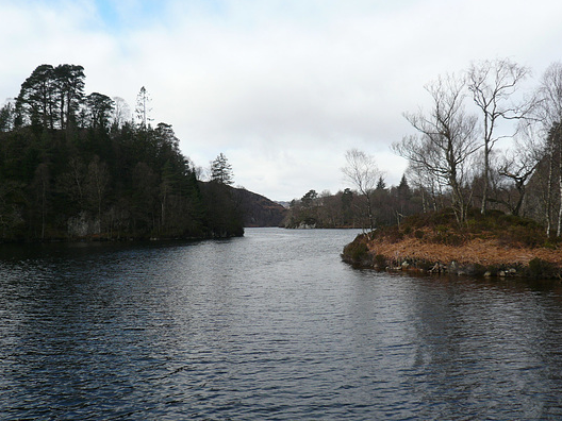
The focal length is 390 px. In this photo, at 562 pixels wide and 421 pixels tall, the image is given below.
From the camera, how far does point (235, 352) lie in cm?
1288

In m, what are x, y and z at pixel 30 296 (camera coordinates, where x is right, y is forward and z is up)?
(-14.50, 22.04, -4.96)

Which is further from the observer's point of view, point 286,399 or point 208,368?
point 208,368

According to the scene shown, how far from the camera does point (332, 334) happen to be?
14.9 metres

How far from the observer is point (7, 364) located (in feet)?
38.3

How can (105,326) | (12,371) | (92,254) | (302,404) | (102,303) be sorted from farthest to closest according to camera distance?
(92,254)
(102,303)
(105,326)
(12,371)
(302,404)

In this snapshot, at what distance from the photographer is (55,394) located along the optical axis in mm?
9633

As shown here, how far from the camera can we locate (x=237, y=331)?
15442 mm

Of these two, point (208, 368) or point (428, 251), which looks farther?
point (428, 251)

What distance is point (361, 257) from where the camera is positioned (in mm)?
38676

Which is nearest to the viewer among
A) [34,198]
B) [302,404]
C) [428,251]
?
[302,404]

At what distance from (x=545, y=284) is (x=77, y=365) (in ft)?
87.0

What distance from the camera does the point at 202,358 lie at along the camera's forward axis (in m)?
12.3

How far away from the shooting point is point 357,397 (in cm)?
957

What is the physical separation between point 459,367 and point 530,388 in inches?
71.9

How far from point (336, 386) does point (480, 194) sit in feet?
187

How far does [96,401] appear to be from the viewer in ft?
30.4

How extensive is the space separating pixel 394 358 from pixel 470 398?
2.94m

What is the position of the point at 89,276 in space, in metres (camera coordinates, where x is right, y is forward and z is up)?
(-14.85, 29.74, -5.17)

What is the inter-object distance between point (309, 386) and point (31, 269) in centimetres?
3230

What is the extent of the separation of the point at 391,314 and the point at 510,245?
18.0m

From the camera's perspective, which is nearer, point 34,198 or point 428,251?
point 428,251

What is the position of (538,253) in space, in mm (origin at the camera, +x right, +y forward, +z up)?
(18398, 28523, -3091)
